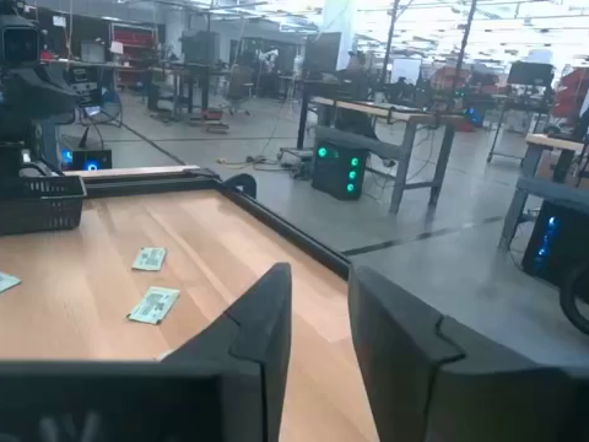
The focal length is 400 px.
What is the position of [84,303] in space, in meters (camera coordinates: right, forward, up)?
(-0.221, 0.404, -0.087)

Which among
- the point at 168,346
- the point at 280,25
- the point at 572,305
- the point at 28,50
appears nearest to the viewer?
the point at 168,346

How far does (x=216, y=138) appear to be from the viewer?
4396 millimetres

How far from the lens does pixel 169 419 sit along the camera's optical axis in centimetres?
3.4

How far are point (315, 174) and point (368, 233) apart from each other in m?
1.04

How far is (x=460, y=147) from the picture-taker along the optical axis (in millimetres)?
4786

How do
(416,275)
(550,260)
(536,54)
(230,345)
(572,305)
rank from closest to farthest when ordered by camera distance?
(230,345) < (572,305) < (416,275) < (550,260) < (536,54)

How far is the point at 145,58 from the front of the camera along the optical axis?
4.32 meters

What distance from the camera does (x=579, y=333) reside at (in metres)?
2.06

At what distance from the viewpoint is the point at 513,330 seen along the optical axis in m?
2.01

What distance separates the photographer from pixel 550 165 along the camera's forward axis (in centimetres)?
288.4

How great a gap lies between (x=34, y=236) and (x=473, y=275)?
2.48 metres

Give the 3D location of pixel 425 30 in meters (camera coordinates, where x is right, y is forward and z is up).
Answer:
(1.289, 3.956, 1.891)

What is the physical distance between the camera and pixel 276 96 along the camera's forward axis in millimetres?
4756

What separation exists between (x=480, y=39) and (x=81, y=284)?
471.1 cm

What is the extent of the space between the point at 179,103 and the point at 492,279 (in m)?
3.76

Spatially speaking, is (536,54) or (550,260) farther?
(536,54)

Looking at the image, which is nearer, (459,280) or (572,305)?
(572,305)

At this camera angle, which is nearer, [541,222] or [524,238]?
[541,222]

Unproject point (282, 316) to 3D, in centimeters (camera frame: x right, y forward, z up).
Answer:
(-0.3, 8.1, -1.9)

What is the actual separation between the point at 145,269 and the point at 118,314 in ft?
0.31

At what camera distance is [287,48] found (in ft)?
14.93

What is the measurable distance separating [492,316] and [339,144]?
1946 mm
